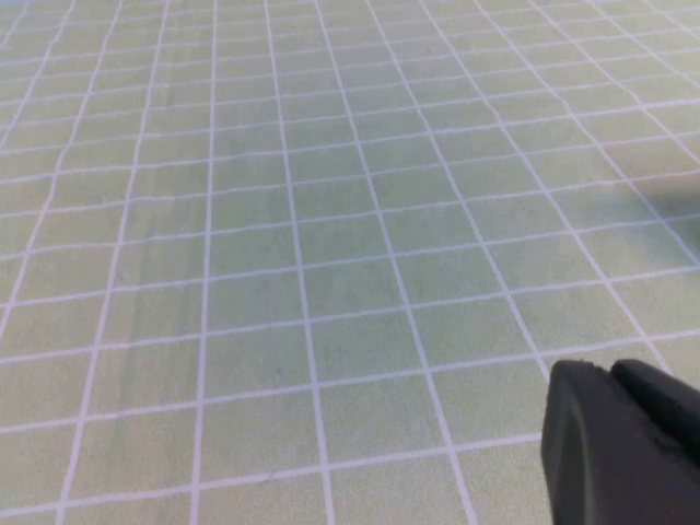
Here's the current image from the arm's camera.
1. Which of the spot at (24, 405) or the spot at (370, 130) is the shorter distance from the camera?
The spot at (24, 405) is nearer.
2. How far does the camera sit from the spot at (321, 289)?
Around 32.5 cm.
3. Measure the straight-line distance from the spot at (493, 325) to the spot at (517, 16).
Looks like 36.9 cm.
